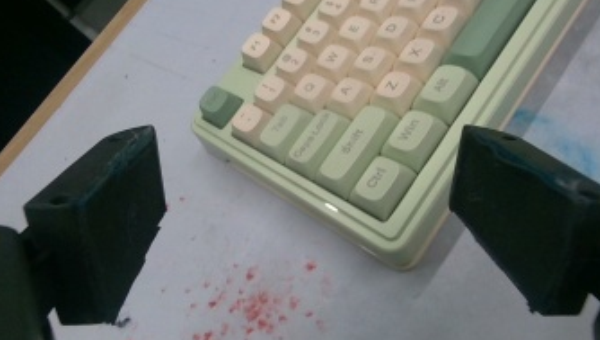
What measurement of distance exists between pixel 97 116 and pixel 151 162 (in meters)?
0.28

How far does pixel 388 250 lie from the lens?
0.480 feet

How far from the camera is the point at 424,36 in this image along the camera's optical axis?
0.579ft

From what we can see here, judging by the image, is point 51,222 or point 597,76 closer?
point 51,222

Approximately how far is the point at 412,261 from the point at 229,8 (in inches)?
10.23

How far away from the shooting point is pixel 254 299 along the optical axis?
183mm

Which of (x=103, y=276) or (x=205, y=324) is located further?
(x=205, y=324)

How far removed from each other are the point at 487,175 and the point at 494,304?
0.07 meters

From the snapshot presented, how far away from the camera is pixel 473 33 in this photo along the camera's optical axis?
0.539 feet

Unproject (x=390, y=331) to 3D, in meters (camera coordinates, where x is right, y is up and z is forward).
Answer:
(0.035, -0.062, 0.150)

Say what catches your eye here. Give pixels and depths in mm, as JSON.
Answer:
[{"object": "keyboard", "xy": [374, 94], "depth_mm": 171}]

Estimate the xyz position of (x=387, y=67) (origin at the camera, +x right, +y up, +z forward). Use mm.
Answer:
(39, 46, 178)

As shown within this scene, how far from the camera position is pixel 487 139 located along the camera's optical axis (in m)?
0.09

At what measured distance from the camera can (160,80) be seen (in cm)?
31.7

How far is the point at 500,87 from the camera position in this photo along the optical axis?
6.17 inches

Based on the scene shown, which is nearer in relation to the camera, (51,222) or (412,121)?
(51,222)

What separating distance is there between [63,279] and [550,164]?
97 mm

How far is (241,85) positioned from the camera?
0.710ft
